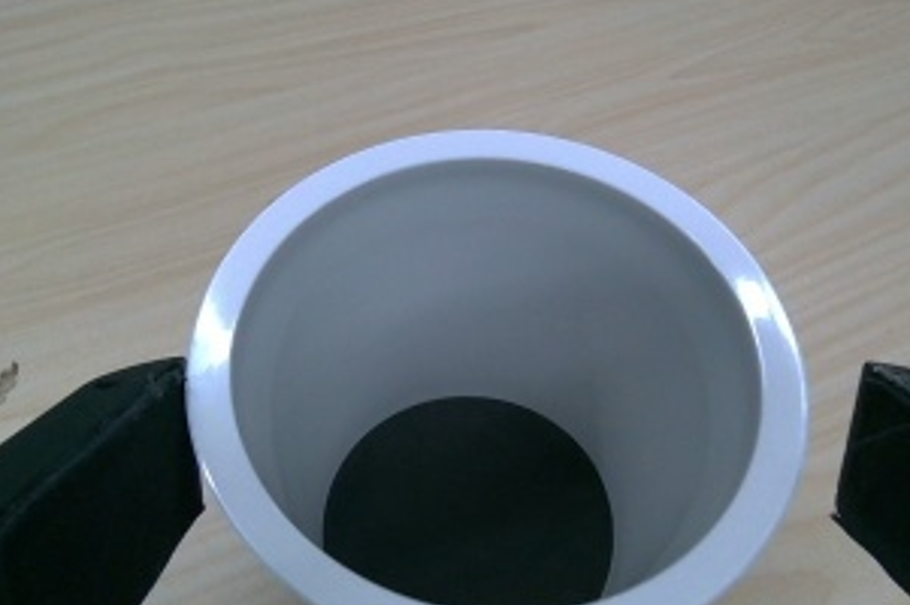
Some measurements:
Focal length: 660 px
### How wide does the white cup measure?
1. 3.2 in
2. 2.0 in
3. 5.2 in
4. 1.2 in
1. 3.2 in

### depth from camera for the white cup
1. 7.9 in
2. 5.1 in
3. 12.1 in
2. 5.1 in

